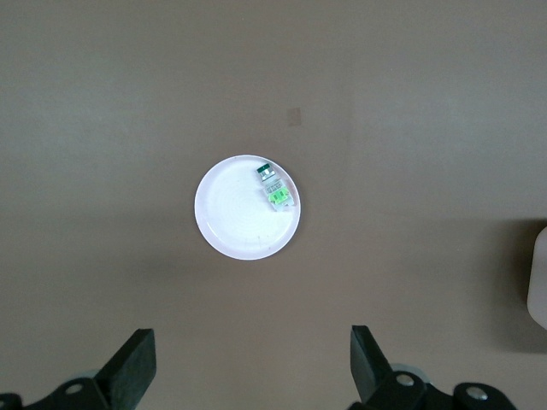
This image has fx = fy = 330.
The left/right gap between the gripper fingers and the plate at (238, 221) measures 0.059 metres left.
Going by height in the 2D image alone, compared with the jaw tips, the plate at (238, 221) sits higher.
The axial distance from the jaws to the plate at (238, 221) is 0.434 metres.
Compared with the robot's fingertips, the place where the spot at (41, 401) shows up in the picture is lower.
